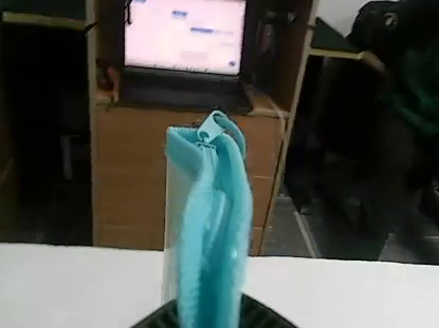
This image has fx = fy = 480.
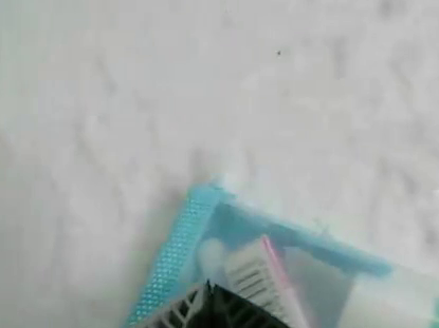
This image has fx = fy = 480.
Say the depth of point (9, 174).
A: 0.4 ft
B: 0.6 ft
B
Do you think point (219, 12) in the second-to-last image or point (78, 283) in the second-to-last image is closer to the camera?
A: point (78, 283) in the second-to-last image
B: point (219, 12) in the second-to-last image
A
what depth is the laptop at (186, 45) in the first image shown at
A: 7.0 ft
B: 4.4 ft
B
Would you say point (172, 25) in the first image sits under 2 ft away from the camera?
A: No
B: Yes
A
